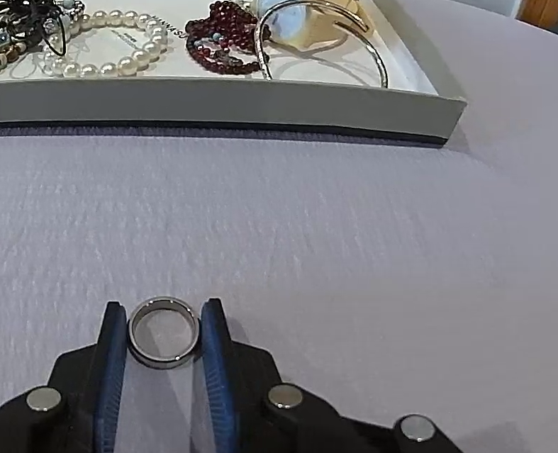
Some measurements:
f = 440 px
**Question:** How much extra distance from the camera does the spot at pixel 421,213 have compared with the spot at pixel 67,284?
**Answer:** Roughly 2 in

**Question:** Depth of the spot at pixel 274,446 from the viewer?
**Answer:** Roughly 3 in

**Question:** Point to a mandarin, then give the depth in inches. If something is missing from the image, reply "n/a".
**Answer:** n/a

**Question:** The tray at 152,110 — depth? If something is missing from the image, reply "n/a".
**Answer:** Roughly 7 in

